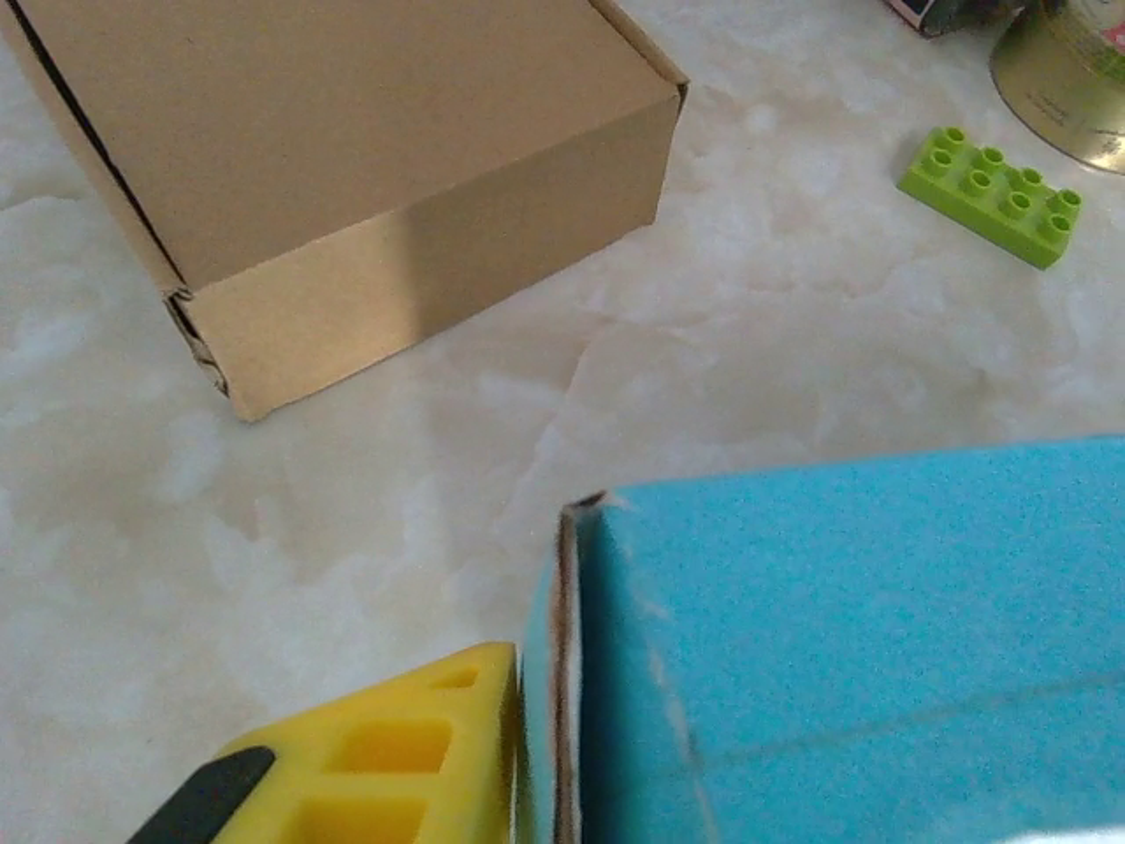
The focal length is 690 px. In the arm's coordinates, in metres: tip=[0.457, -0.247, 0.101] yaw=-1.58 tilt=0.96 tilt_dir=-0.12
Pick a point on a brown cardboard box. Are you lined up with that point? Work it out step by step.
Brown cardboard box: pixel (338, 176)
Spot straight below the gripper: (556, 680)
Gap right in the image ≈ -0.049 m
Gap up in the image ≈ 0.119 m
Image right, in the arm's axes = (cos(yaw), sin(yaw)) = (cos(-1.58), sin(-1.58)) = (-0.009, -1.000)
Image up, in the arm's axes = (-sin(yaw), cos(yaw)) = (1.000, -0.009)
Move = gap right × image right + gap up × image up = -0.049 × (-0.009, -1.000) + 0.119 × (1.000, -0.009) = (0.119, 0.048) m
New position = tip + move = (0.457, -0.247) + (0.119, 0.048) = (0.576, -0.199) m
Distance to move = √(0.119² + 0.048²) = 0.128 m
Lined up (within 0.02 m)? 0.128 ≥ 0.02, so no
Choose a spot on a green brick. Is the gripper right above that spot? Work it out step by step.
Green brick: pixel (1002, 201)
Spot straight below the gripper: (556, 680)
Gap right in the image ≈ 0.178 m
Gap up in the image ≈ 0.183 m
Image right, in the arm's axes = (cos(yaw), sin(yaw)) = (cos(-1.58), sin(-1.58)) = (-0.009, -1.000)
Image up, in the arm's axes = (-sin(yaw), cos(yaw)) = (1.000, -0.009)
Move = gap right × image right + gap up × image up = 0.178 × (-0.009, -1.000) + 0.183 × (1.000, -0.009) = (0.181, -0.180) m
New position = tip + move = (0.457, -0.247) + (0.181, -0.180) = (0.638, -0.427) m
Distance to move = √(0.181² + (-0.180)²) = 0.255 m
Lined up (within 0.02 m)? 0.255 ≥ 0.02, so no
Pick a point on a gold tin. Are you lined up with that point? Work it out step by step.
Gold tin: pixel (1060, 57)
Spot straight below the gripper: (556, 680)
Gap right in the image ≈ 0.211 m
Gap up in the image ≈ 0.249 m
Image right, in the arm's axes = (cos(yaw), sin(yaw)) = (cos(-1.58), sin(-1.58)) = (-0.009, -1.000)
Image up, in the arm's axes = (-sin(yaw), cos(yaw)) = (1.000, -0.009)
Move = gap right × image right + gap up × image up = 0.211 × (-0.009, -1.000) + 0.249 × (1.000, -0.009) = (0.247, -0.213) m
New position = tip + move = (0.457, -0.247) + (0.247, -0.213) = (0.704, -0.460) m
Distance to move = √(0.247² + (-0.213)²) = 0.326 m
Lined up (within 0.02 m)? 0.326 ≥ 0.02, so no
